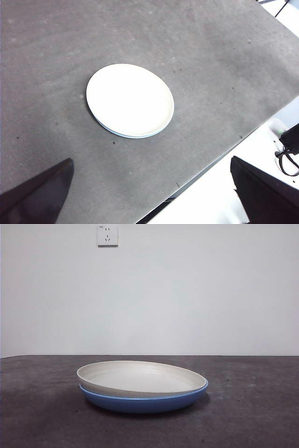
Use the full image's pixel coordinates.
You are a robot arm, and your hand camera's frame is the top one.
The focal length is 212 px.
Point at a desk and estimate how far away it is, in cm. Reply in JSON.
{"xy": [209, 69], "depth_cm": 64.4}
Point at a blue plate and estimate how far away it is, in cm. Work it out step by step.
Pixel: (116, 133)
Endpoints: (88, 81), (170, 121)
Size in pixels = √((170 - 88)² + (121 - 81)²) = 91 px
Actual size ≈ 21.3 cm
Depth = focal length × actual size / size in pixels = 212 × 21.3 / 91 = 49.6 cm
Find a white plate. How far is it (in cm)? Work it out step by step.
Pixel: (129, 100)
Endpoints: (92, 76), (166, 125)
Size in pixels = √((166 - 92)² + (125 - 76)²) = 89 px
Actual size ≈ 21.3 cm
Depth = focal length × actual size / size in pixels = 212 × 21.3 / 89 = 50.7 cm
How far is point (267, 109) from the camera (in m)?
0.616
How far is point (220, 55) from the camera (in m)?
0.693
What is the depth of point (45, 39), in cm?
54.7
